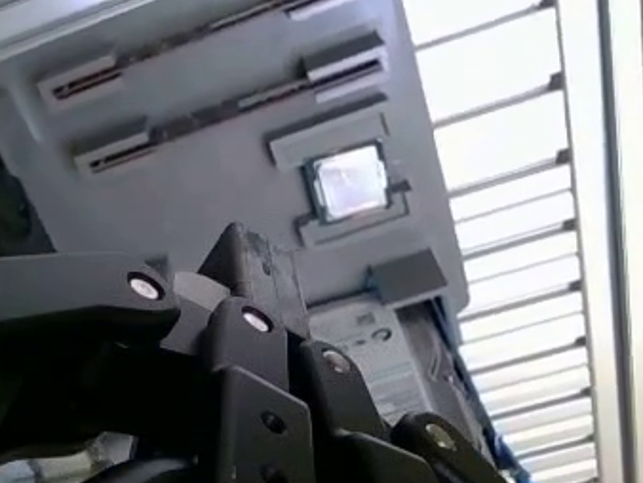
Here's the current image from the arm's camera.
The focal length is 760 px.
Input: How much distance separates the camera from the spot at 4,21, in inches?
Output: I'd estimate 12.8 inches.
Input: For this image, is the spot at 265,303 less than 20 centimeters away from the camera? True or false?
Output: true
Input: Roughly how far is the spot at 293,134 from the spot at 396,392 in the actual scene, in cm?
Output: Roughly 12.6 centimeters.
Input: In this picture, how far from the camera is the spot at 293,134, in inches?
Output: Estimated at 13.8 inches.
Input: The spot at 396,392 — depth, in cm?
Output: Roughly 33.3 centimeters.
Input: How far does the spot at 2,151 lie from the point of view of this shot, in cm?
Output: 33.7 centimeters from the camera.
